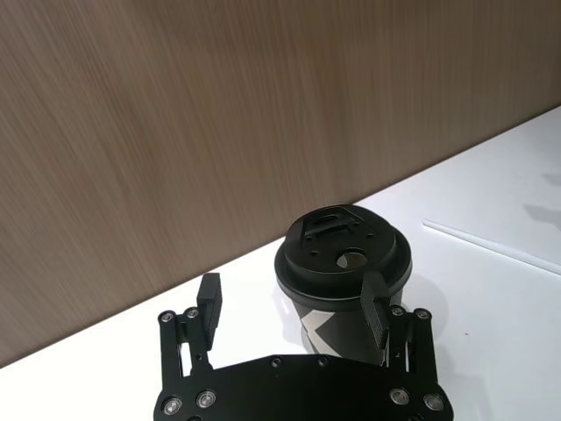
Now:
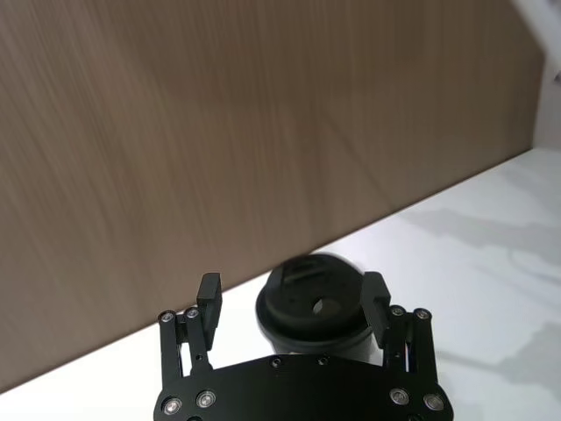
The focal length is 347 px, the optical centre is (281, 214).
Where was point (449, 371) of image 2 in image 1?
[486, 332]
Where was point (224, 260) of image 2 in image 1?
[244, 220]
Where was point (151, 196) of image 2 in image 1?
[164, 152]
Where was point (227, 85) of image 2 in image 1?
[239, 26]
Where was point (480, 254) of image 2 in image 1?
[522, 209]
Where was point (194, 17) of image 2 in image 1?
out of view
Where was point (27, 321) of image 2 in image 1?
[51, 282]
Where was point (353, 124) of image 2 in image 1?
[380, 68]
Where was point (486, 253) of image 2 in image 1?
[529, 208]
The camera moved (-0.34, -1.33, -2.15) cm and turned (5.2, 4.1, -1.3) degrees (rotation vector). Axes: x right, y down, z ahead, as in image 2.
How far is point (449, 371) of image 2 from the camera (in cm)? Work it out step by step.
Match in image 1: (486, 332)
Lens distortion: small
With the camera's turn undone = (486, 332) rotated by (-5.2, -4.1, 1.3) degrees = (457, 367)
Shift in x = 457 - 449 = 8 px, too small to triangulate
Depth by eye ≈ 29.0 cm
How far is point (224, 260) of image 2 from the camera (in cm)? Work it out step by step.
Match in image 1: (244, 220)
Lens distortion: small
With the camera's turn undone = (244, 220) rotated by (-5.2, -4.1, 1.3) degrees = (218, 251)
Shift in y = 251 - 260 = -9 px, too small to triangulate
Depth by eye ≈ 40.7 cm
